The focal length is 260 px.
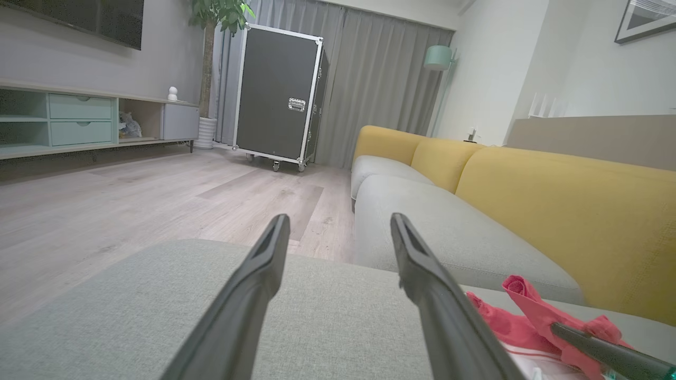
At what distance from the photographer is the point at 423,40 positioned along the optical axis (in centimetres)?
333.9

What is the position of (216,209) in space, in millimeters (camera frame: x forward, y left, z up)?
(1471, 697, -43)

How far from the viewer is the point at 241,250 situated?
0.44 m

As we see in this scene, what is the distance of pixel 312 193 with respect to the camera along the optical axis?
7.165ft

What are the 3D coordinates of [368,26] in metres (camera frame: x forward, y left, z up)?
(3.303, -0.399, 2.284)

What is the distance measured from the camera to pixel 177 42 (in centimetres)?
256.9

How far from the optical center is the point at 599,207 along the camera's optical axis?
2.328 feet

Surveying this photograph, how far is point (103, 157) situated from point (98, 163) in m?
0.24

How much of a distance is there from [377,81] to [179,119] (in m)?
2.44

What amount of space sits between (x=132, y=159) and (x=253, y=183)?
3.297 feet

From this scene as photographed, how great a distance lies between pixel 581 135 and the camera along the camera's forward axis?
3.855ft

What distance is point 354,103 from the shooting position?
3540mm

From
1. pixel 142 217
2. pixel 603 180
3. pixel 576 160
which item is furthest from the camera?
pixel 142 217

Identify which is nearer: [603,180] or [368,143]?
[603,180]

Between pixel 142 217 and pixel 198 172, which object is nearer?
pixel 142 217

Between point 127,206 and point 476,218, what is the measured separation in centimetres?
161.5

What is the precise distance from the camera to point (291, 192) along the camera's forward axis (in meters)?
2.08

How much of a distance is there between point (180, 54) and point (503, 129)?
3140 mm

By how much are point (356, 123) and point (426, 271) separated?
3.71 meters

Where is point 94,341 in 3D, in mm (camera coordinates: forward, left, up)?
(221, 220, -127)

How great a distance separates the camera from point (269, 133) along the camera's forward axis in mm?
2559

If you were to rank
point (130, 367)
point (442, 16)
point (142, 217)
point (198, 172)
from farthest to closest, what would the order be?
point (442, 16) > point (198, 172) > point (142, 217) > point (130, 367)

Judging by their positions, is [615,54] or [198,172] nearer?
[615,54]
